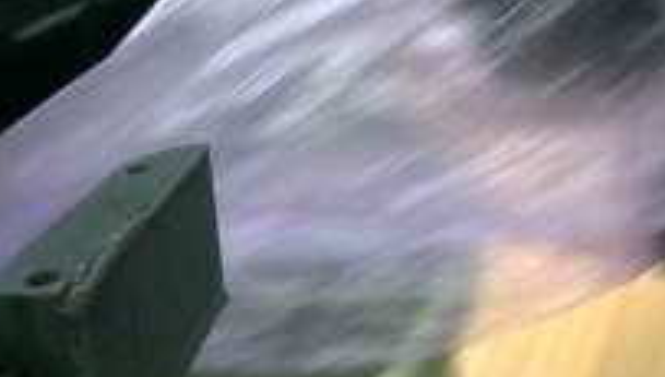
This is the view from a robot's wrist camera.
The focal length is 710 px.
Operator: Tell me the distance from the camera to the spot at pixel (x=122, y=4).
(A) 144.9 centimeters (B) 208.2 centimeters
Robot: (B)
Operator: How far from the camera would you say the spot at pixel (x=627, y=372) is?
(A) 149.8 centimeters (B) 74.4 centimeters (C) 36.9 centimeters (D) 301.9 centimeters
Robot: (C)
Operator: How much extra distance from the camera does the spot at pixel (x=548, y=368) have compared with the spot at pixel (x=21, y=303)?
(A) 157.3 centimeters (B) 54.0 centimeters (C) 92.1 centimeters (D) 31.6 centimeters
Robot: (D)
